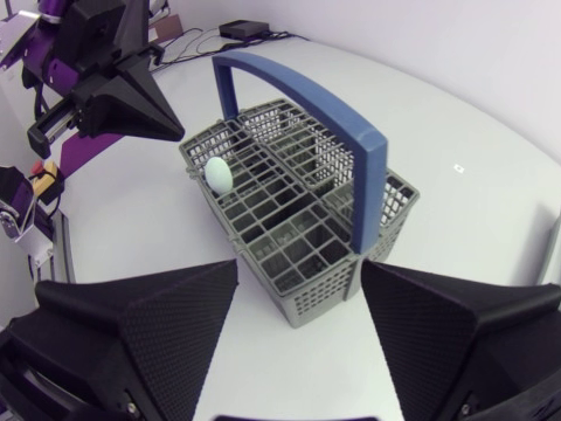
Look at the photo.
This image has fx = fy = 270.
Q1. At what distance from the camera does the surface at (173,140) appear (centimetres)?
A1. 19.8

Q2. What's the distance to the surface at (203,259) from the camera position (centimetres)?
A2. 33.2

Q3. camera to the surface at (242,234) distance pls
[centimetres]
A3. 20.3

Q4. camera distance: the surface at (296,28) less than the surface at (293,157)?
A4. Nope

